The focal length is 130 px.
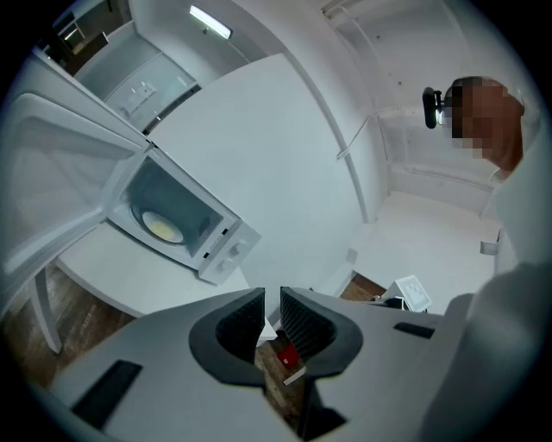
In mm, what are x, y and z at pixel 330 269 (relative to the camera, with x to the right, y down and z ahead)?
(740, 626, 1617)

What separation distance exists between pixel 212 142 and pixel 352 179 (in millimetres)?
1392

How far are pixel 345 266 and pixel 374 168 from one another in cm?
142.5

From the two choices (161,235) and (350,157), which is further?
(350,157)

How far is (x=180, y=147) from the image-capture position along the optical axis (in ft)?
1.746

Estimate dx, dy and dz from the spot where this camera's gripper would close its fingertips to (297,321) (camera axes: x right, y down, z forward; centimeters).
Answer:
(0.8, 2.1, -2.6)

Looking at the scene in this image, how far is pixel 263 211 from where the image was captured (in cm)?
88.4

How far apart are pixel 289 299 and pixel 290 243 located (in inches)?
39.95

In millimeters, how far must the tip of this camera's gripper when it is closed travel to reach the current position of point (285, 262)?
1069

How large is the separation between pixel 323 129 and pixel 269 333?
1377 millimetres

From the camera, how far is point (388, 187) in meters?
1.827

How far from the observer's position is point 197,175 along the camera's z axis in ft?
2.029

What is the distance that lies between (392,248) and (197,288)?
7.257 feet

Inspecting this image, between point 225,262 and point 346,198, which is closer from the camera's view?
point 225,262

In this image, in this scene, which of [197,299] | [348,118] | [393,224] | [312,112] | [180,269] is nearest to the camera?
[197,299]

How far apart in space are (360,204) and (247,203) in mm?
1489

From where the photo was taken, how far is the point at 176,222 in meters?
0.515

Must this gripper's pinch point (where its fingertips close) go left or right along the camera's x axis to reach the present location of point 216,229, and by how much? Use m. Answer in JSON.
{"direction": "left", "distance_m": 0.194}

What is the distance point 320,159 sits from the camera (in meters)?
0.997

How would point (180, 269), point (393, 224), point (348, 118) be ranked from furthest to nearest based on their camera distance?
point (393, 224)
point (348, 118)
point (180, 269)

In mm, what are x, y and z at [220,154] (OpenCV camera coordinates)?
(-306, -379, 646)

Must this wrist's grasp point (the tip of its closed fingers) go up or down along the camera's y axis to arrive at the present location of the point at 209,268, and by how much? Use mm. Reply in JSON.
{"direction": "down", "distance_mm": 97}

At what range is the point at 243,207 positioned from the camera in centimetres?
80.6

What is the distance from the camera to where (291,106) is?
74.0cm

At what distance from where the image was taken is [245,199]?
2.615 ft

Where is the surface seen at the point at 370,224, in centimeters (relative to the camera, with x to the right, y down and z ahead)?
(148.0, 2.8, 177.4)
